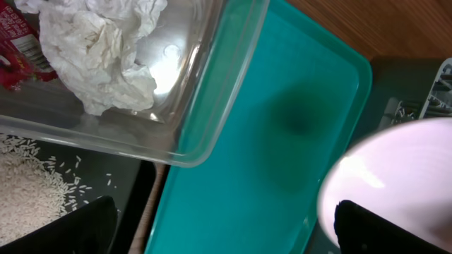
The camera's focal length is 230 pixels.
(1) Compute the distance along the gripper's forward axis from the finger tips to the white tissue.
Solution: ~120 mm.
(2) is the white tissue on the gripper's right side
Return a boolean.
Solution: False
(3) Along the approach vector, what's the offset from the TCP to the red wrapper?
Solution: ~109 mm.
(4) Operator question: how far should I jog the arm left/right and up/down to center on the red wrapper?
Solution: Left by 156 mm, up by 39 mm.
